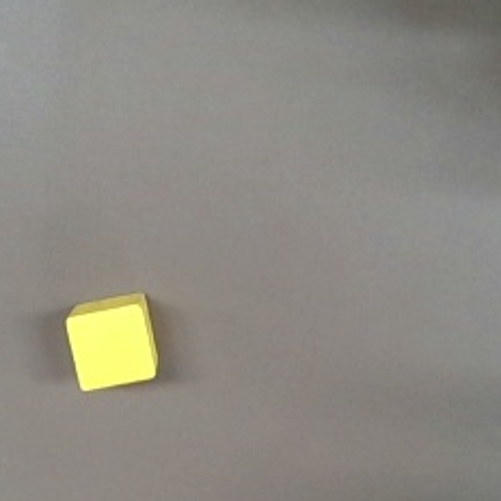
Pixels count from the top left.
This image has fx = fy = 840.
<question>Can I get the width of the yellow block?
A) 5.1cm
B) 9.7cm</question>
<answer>A</answer>
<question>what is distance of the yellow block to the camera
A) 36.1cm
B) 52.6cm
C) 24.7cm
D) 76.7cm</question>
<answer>B</answer>
